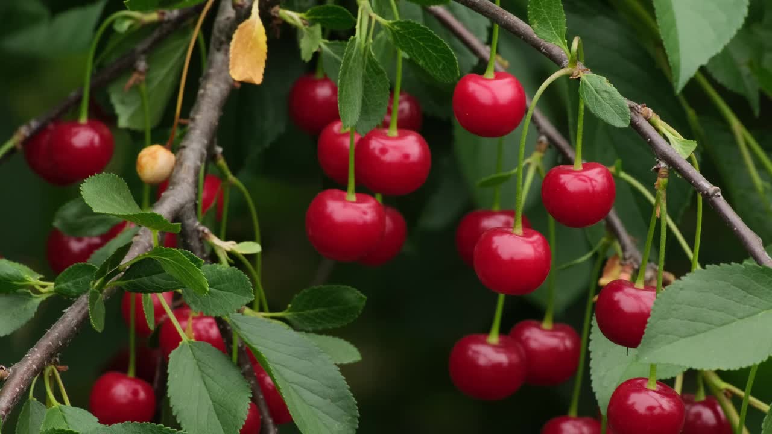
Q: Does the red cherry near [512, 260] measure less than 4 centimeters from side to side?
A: yep
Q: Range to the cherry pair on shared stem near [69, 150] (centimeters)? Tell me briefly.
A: It's about 42.5 centimeters away.
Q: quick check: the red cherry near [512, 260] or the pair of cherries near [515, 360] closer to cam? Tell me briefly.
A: Should be the red cherry.
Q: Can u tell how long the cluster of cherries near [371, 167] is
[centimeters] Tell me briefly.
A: Somewhere around 5.1 centimeters.
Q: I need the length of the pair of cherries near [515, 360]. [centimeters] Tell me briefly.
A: It measures roughly 3.9 centimeters.
